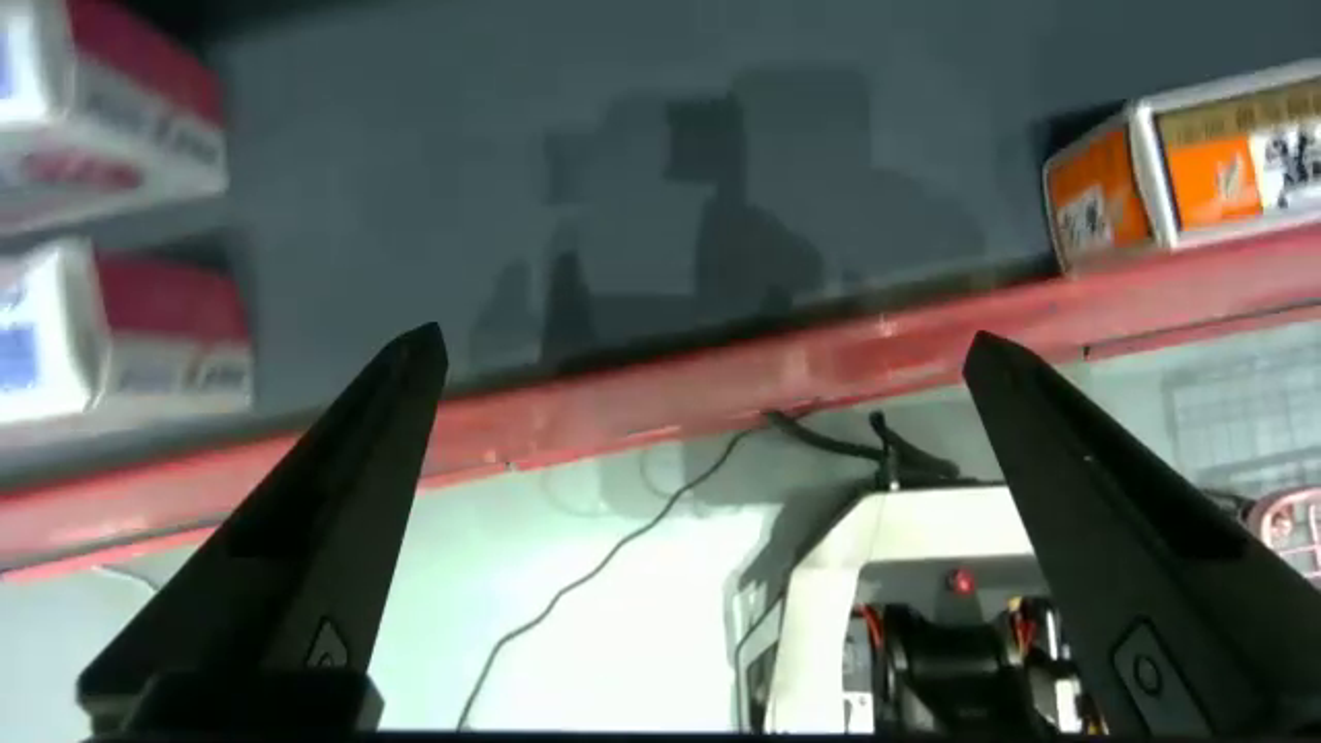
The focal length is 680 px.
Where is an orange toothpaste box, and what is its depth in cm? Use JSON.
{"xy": [1189, 174], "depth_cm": 16.8}
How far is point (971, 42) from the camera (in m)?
0.218
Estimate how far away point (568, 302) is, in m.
0.226
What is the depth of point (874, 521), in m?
0.854
